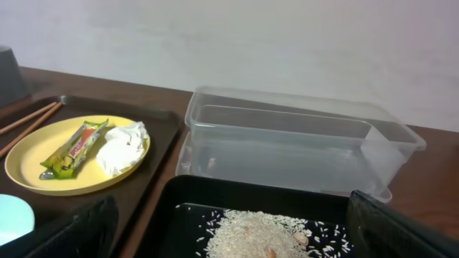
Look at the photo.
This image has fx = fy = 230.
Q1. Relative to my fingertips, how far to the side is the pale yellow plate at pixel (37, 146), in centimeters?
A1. Best guess: 29.4cm to the left.

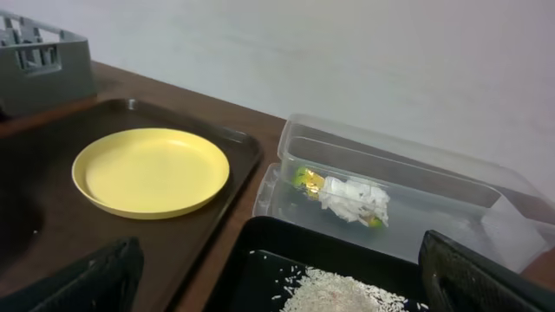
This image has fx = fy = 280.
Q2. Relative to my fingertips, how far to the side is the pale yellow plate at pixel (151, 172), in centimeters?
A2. Best guess: 16.5cm to the left.

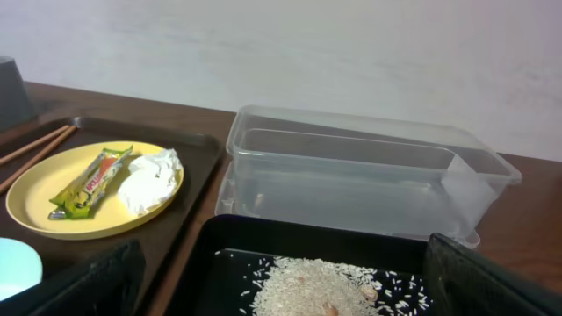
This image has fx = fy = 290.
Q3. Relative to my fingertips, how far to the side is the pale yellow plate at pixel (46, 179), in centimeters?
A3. Best guess: 29.3cm to the left.

